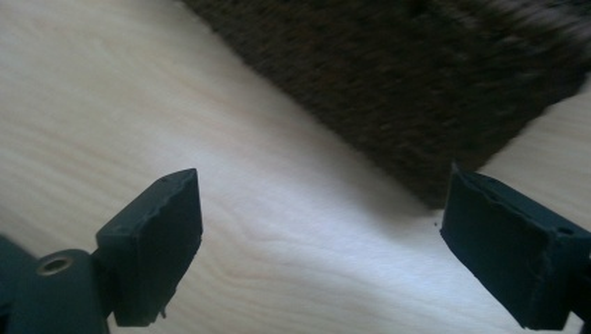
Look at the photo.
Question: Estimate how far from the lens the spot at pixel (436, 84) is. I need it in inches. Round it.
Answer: Estimated at 5 inches.

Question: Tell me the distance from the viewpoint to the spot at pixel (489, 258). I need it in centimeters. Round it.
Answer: Somewhere near 7 centimeters.

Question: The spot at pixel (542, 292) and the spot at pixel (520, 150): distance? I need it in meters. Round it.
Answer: Roughly 0.17 meters in a straight line.

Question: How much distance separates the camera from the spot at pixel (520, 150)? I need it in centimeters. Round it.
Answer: Somewhere near 20 centimeters.

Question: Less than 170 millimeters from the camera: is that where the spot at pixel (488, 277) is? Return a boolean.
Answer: true

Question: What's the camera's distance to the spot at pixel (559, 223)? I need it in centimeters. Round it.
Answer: That's 6 centimeters.

